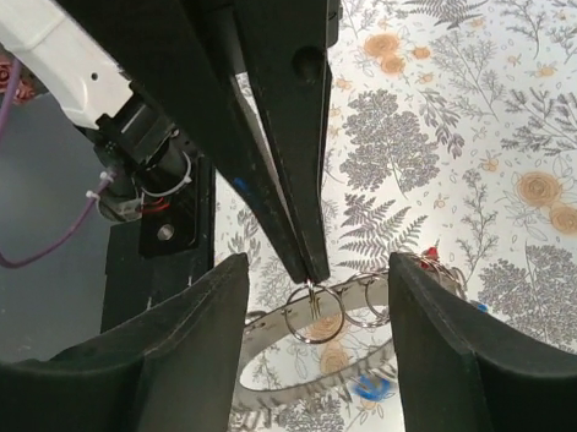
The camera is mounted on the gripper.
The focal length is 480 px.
What's the camera depth reading for the surface at column 43, row 307? Tell me briefly.
55.8 cm or so.
distance the surface at column 533, row 267 and the surface at column 72, row 291
Tell me briefly.
The distance is about 48.2 cm.
Tell me the distance from the camera to the surface at column 221, row 322. Tell me briefly.
I'd say 11.1 cm.
I want to know how far the surface at column 369, row 36 is from the surface at column 363, row 162. Tell me briefly.
My estimate is 20.7 cm.
